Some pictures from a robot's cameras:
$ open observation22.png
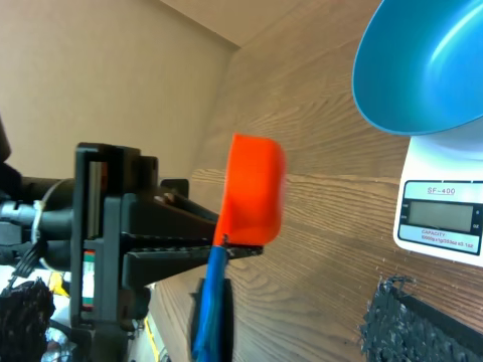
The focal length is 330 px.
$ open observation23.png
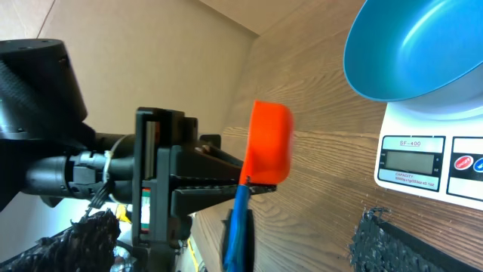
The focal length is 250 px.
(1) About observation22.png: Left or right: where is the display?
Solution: Right.
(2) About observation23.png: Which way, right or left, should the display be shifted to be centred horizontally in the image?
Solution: Left.
